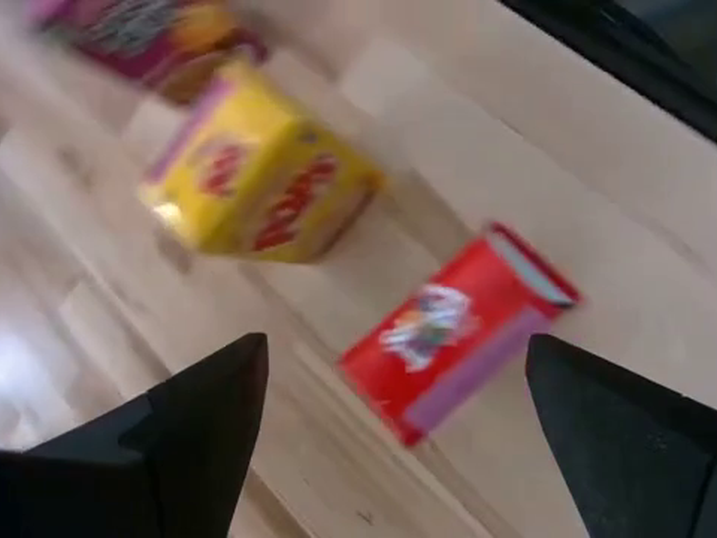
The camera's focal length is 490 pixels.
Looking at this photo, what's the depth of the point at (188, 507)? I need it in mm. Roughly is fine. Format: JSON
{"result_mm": 68}
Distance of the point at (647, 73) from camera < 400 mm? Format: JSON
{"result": true}
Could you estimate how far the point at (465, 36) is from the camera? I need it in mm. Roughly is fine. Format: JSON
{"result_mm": 280}
